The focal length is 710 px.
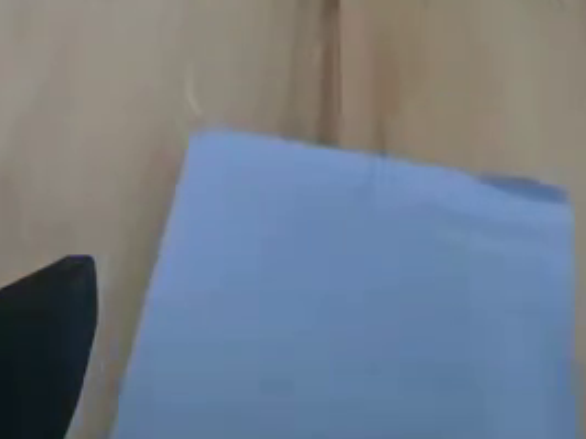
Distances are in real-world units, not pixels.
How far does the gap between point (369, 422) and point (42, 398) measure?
0.06 metres

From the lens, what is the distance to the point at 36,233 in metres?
0.15

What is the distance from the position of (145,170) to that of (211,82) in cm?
2.9

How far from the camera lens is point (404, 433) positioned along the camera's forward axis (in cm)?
12.6

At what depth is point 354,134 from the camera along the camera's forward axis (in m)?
0.16

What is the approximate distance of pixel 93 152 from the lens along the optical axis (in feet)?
0.52

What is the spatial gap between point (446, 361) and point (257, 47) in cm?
9.0

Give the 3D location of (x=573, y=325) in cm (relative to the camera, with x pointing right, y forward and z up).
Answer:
(5.5, 14.1, -2.1)

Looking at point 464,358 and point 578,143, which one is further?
point 578,143

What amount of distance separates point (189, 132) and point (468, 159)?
64 millimetres

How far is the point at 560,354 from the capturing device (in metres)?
0.13

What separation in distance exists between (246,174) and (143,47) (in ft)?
0.17

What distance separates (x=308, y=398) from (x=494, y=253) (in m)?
0.05

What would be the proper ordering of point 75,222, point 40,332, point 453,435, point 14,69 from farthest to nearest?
point 14,69
point 75,222
point 453,435
point 40,332

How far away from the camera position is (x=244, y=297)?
0.14 metres

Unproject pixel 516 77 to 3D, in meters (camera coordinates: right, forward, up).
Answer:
(0.055, 0.172, 0.035)

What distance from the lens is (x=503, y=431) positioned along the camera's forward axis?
12.7cm

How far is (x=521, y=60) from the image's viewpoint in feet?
0.57

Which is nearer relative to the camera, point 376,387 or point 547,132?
point 376,387

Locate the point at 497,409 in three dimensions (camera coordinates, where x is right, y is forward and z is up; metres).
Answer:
(0.036, 0.128, -0.033)

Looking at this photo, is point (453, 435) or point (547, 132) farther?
point (547, 132)

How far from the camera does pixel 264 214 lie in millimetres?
145

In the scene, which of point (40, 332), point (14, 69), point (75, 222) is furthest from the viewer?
point (14, 69)
